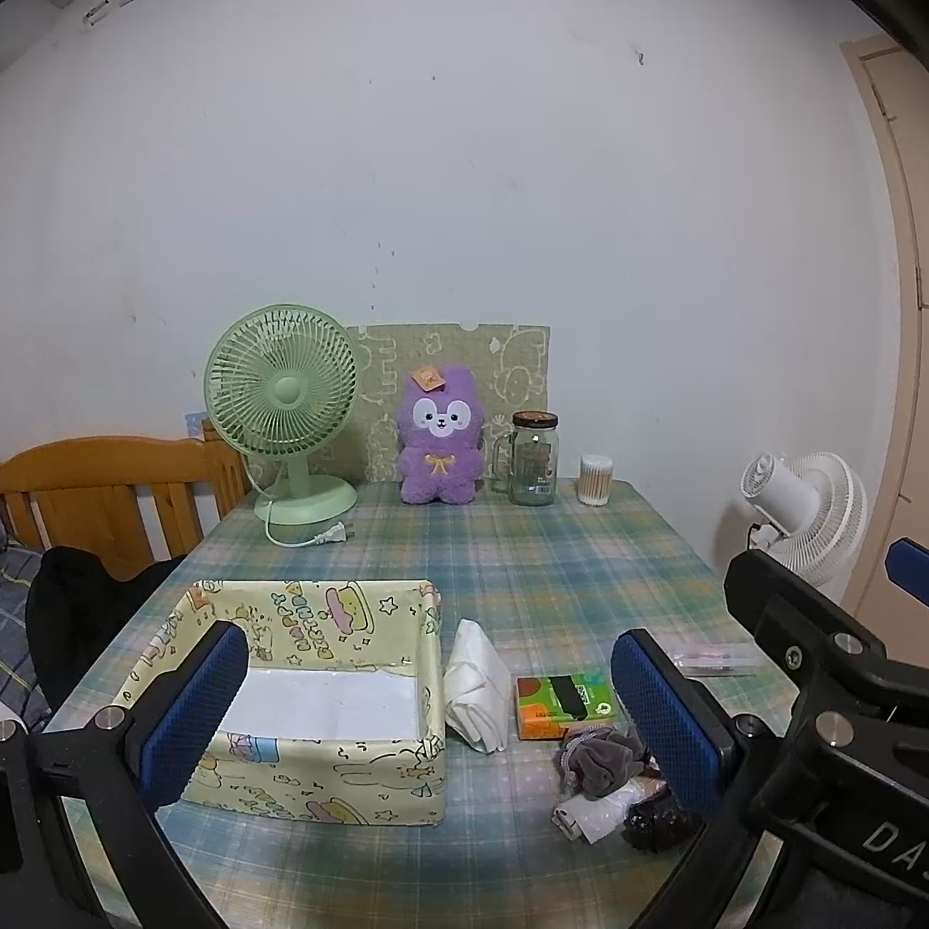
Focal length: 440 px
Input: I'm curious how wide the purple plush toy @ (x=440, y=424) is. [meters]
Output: 0.127 meters
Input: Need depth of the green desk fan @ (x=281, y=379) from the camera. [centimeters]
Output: 52.8 centimeters
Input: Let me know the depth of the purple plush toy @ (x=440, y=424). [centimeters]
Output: 67.9 centimeters
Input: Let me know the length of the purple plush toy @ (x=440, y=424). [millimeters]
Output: 182 millimeters
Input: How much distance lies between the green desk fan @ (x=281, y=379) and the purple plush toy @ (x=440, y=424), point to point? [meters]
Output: 0.259 meters
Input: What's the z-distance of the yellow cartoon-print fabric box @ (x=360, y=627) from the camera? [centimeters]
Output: 32.9 centimeters
